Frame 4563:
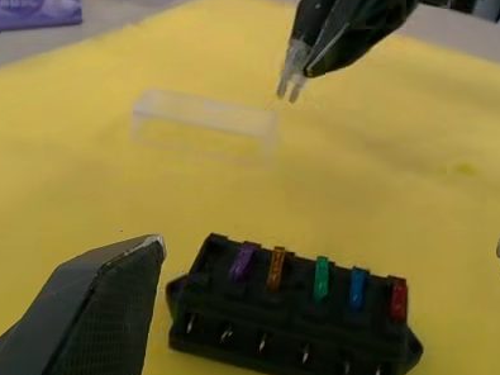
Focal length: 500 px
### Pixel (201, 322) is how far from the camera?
It's 20.1 cm away.

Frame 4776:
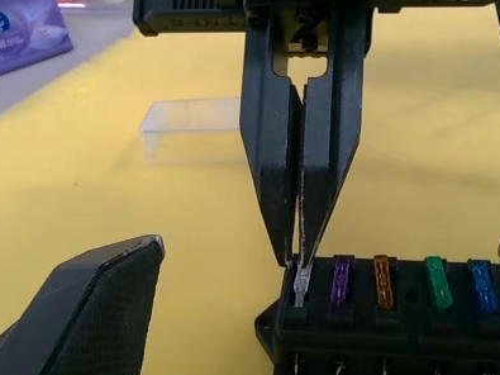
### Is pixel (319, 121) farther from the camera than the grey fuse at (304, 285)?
No.

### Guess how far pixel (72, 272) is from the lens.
About 7.8 cm from the camera.

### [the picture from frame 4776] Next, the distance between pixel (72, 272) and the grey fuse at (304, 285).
They're about 10.3 cm apart.

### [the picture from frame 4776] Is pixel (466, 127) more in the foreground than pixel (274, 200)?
No.

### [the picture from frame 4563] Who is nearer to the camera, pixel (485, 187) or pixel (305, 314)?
Pixel (305, 314) is closest.

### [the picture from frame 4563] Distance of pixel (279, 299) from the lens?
Approximately 19.5 cm.

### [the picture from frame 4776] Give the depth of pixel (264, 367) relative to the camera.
Roughly 17.9 cm.

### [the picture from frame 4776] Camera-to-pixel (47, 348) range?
Its depth is about 6.2 cm.

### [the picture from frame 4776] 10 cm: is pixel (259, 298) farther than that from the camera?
Yes.

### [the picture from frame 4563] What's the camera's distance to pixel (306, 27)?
I'd say 15.6 cm.

